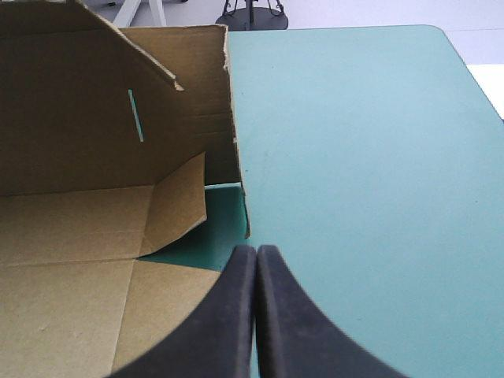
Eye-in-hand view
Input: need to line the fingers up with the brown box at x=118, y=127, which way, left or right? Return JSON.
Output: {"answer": "left"}
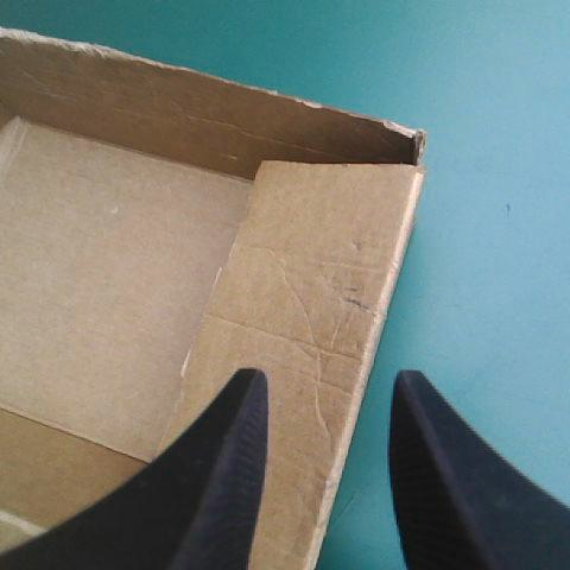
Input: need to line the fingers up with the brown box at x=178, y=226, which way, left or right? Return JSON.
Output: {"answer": "left"}
